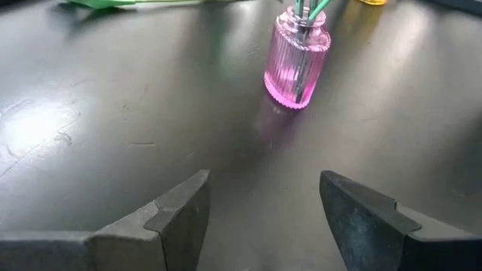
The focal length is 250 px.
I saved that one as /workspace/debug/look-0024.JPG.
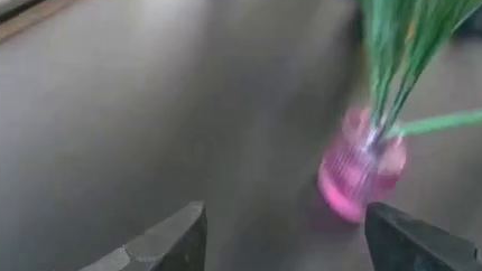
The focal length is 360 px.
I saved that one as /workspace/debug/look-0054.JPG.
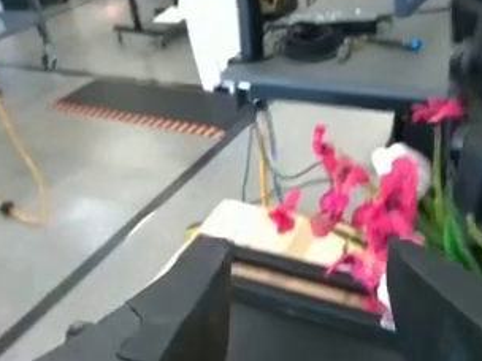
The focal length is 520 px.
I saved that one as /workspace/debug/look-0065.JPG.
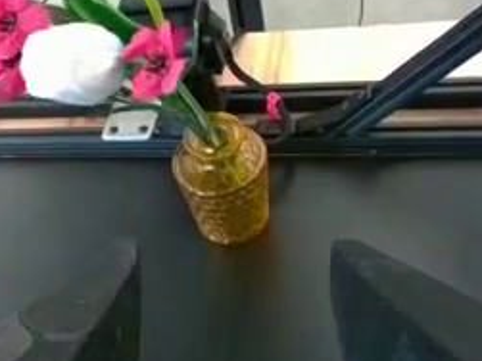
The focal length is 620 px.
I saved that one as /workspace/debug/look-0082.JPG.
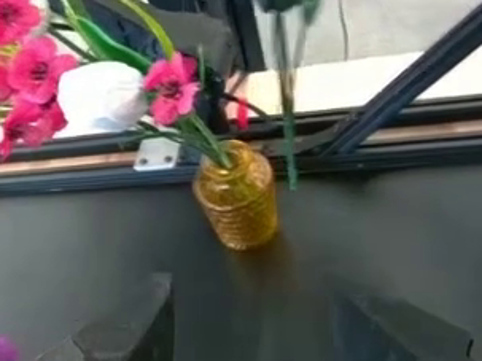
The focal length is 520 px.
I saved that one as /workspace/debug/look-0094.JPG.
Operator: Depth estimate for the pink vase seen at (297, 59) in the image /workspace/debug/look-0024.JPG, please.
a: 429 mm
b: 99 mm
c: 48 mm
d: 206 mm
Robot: d: 206 mm
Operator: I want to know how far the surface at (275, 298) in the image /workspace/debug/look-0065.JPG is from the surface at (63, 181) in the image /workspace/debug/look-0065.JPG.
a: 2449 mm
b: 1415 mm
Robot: a: 2449 mm
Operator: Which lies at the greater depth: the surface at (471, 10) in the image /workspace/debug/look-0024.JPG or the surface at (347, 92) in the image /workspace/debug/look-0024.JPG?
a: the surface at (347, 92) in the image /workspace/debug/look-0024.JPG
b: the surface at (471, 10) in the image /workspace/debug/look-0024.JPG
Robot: b: the surface at (471, 10) in the image /workspace/debug/look-0024.JPG
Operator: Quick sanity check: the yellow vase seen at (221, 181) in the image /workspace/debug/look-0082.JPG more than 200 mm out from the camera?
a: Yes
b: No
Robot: a: Yes
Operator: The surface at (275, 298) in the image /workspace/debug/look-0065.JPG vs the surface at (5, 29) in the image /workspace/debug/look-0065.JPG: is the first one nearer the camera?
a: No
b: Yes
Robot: b: Yes
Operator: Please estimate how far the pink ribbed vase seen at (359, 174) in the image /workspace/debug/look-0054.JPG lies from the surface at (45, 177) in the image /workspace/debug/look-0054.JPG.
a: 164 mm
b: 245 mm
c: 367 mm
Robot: b: 245 mm
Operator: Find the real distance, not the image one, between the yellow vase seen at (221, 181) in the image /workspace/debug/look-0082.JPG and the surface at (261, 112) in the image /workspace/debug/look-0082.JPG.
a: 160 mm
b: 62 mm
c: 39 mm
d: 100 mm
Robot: a: 160 mm
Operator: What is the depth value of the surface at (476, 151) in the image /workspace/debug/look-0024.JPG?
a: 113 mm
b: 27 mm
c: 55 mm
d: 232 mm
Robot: d: 232 mm
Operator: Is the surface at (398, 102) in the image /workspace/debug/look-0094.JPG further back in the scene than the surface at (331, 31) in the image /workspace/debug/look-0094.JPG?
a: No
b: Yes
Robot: a: No
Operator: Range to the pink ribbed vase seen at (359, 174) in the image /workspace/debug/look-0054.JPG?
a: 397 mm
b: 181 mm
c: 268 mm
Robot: c: 268 mm
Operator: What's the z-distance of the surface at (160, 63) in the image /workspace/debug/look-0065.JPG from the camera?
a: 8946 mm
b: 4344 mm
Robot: b: 4344 mm
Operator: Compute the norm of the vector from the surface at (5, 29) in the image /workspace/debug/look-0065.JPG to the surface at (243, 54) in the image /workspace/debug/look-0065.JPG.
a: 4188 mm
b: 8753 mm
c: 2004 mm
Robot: a: 4188 mm
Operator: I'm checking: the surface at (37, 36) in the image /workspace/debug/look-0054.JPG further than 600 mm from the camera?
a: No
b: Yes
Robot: a: No
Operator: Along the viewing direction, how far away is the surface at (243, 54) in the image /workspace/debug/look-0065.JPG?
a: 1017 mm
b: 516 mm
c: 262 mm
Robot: a: 1017 mm
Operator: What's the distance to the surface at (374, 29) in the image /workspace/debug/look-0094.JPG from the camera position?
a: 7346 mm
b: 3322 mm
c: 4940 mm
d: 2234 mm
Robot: d: 2234 mm
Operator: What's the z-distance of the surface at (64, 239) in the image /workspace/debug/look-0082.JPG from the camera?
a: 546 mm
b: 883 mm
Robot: a: 546 mm
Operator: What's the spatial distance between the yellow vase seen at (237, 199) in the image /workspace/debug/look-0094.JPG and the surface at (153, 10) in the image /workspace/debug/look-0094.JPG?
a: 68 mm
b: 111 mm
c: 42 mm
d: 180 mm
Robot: d: 180 mm
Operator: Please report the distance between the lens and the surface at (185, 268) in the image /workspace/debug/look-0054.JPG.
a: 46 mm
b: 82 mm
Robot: b: 82 mm
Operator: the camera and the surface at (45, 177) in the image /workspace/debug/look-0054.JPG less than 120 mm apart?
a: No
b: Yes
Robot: a: No
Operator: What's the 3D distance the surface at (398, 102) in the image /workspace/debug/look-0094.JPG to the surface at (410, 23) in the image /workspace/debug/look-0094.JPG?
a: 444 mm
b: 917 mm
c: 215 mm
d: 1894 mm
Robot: d: 1894 mm
